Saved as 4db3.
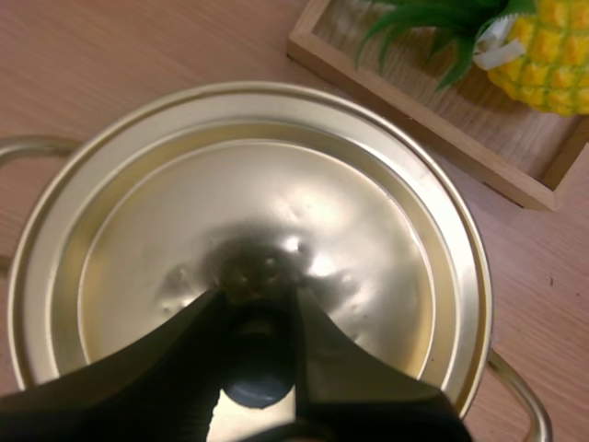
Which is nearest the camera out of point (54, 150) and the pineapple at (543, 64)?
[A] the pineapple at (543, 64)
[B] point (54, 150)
[A] the pineapple at (543, 64)
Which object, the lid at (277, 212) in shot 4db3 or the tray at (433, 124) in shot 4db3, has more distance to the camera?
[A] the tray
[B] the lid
[A] the tray
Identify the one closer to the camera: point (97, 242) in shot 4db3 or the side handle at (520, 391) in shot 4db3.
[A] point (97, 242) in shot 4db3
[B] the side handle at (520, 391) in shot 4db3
[A] point (97, 242) in shot 4db3
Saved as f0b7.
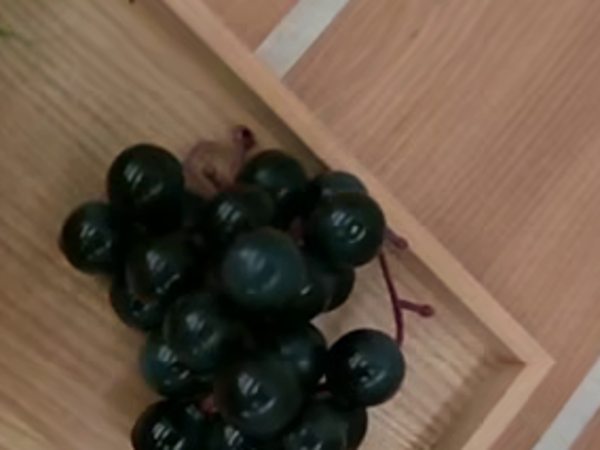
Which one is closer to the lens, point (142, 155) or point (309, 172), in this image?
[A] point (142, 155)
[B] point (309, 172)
[A] point (142, 155)
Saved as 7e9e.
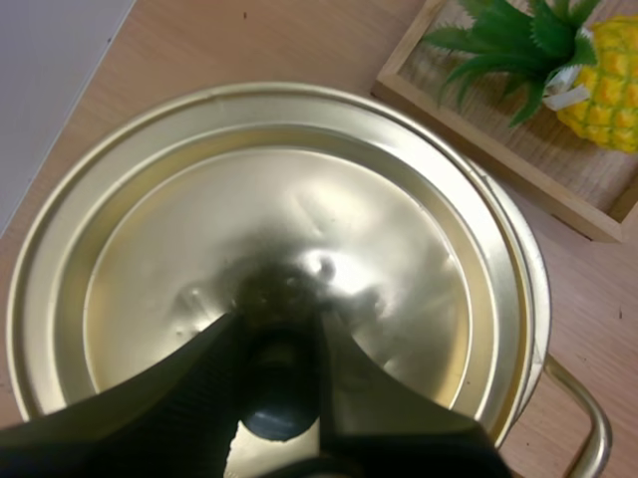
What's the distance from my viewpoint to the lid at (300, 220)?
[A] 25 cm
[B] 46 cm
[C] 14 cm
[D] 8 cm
[C] 14 cm
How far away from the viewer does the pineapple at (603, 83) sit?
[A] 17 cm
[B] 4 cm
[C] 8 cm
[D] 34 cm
[A] 17 cm
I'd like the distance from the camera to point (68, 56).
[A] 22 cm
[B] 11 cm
[A] 22 cm
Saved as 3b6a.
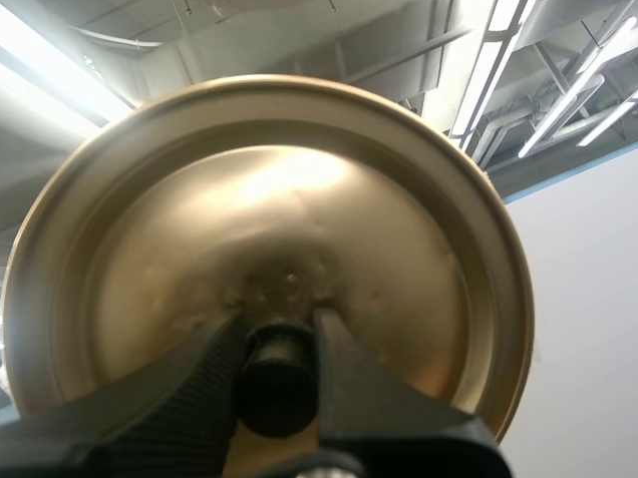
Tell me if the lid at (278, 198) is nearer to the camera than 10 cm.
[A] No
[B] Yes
[A] No
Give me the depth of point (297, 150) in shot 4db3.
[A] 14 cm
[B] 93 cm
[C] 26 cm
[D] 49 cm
[A] 14 cm
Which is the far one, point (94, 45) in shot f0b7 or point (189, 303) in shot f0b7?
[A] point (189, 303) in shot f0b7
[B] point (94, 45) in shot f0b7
[B] point (94, 45) in shot f0b7
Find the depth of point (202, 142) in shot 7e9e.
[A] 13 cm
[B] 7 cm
[A] 13 cm
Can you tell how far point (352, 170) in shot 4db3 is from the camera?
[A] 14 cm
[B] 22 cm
[A] 14 cm
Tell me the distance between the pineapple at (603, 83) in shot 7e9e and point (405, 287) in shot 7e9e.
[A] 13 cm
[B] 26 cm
[A] 13 cm
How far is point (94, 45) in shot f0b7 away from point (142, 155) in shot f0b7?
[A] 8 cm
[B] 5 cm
[B] 5 cm
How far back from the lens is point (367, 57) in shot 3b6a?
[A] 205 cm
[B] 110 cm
[A] 205 cm
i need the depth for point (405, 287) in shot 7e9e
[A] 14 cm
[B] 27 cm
[A] 14 cm
